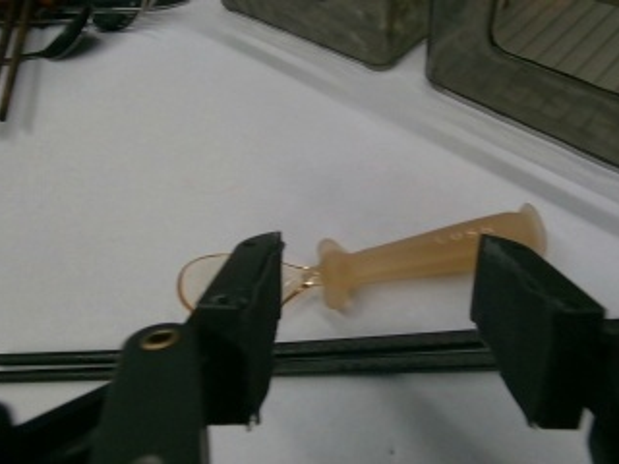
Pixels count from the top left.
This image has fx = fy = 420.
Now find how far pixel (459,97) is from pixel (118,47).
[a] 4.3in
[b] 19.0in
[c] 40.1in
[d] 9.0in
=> d
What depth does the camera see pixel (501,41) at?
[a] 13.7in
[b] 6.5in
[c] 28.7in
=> b
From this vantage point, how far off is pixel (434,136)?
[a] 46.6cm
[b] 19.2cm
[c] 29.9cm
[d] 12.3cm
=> b
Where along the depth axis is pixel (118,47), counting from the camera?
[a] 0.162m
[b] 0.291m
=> b
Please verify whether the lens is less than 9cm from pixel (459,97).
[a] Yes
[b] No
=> b
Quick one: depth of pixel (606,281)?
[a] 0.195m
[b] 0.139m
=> b
